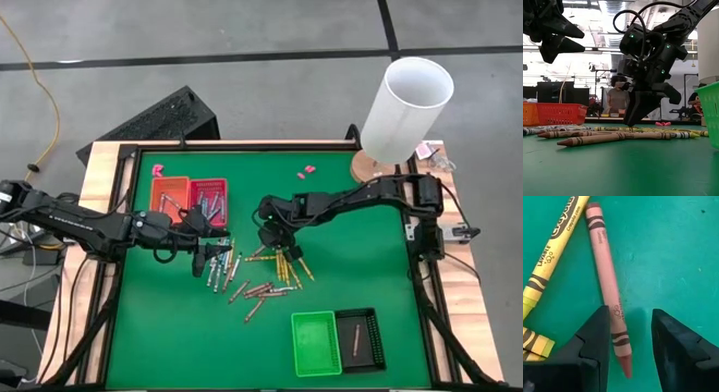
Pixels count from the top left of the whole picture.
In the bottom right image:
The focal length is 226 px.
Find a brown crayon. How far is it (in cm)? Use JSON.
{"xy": [607, 279], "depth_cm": 11.6}
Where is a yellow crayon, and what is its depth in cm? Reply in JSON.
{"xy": [557, 236], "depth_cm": 11.2}
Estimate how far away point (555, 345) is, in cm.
11.0
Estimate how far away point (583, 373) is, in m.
0.046
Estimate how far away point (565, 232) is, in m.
0.113
